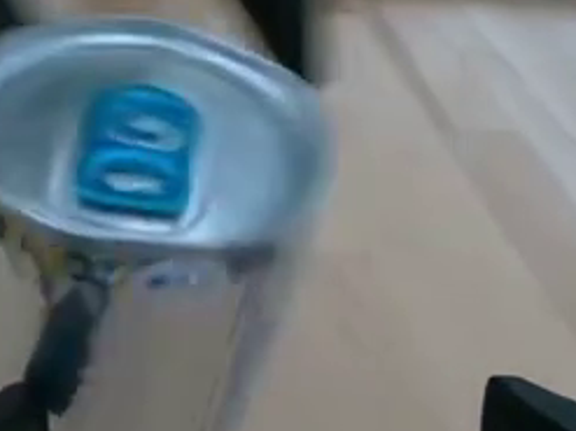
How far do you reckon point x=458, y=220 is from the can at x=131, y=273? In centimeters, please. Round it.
Best guess: 26 cm.
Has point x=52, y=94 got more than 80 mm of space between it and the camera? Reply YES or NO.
YES
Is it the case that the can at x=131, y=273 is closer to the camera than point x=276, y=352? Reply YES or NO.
YES
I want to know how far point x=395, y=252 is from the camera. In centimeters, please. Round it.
Maybe 31 cm.
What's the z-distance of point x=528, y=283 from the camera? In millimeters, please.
I'd estimate 315 mm.
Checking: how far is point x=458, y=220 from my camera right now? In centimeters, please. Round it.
Close to 33 cm.
